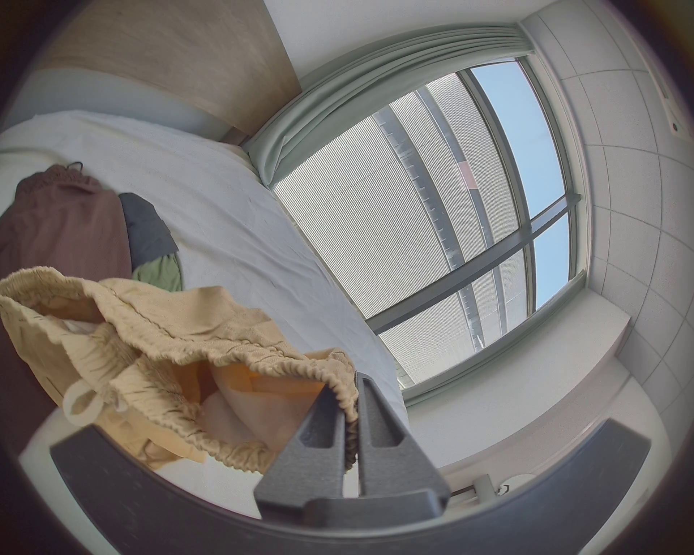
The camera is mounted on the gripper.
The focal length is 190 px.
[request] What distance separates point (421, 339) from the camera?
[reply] ~1.560 metres.
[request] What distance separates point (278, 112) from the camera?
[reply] ~0.763 metres.
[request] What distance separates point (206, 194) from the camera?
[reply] ~0.449 metres.
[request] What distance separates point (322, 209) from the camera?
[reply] ~1.139 metres.
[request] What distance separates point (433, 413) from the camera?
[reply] ~1.543 metres.
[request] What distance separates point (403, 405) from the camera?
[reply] ~1.107 metres.
